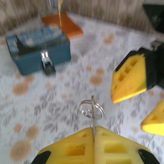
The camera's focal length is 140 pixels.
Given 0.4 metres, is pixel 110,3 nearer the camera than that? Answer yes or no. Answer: no
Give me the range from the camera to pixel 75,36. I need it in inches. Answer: 22.8 inches
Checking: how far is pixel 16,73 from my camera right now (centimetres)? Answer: 45.4 centimetres
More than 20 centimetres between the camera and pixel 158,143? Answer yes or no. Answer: yes
